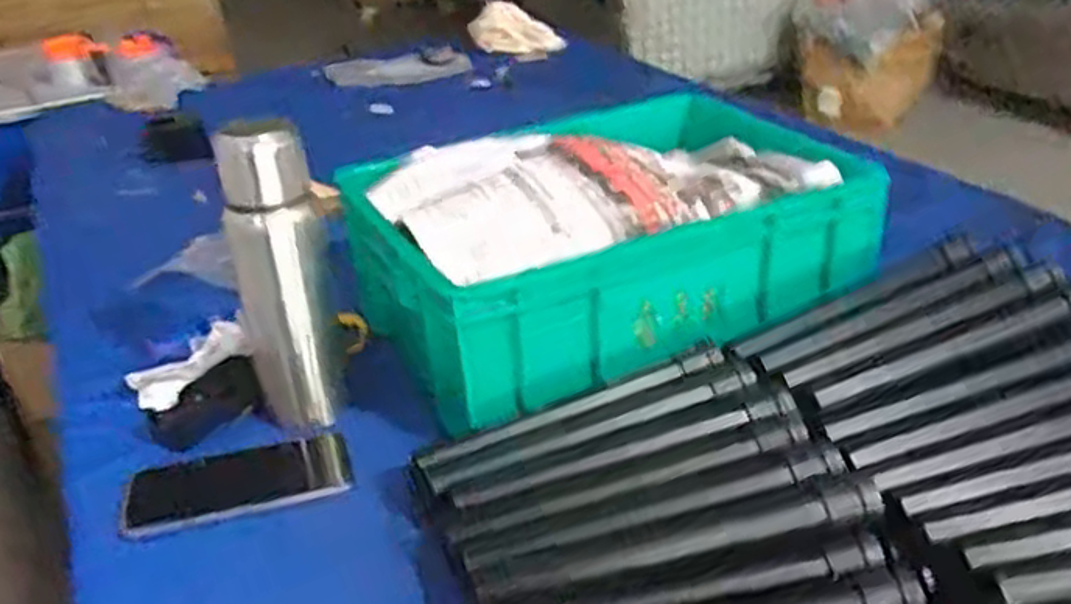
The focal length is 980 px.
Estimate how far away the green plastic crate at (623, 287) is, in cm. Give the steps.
Edges: (360, 311), (889, 189)
Physical size parallel to the image plane ≈ 47.7 cm
Size in pixels = √((889 - 360)² + (311 - 189)²) = 543 px
Distance = focal length × physical size / size in pixels = 980 × 47.7 / 543 = 86.1 cm
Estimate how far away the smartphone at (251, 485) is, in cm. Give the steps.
Edges: (120, 509), (349, 457)
Physical size parallel to the image plane ≈ 17.5 cm
Size in pixels = √((349 - 120)² + (509 - 457)²) = 235 px
Distance = focal length × physical size / size in pixels = 980 × 17.5 / 235 = 73.0 cm
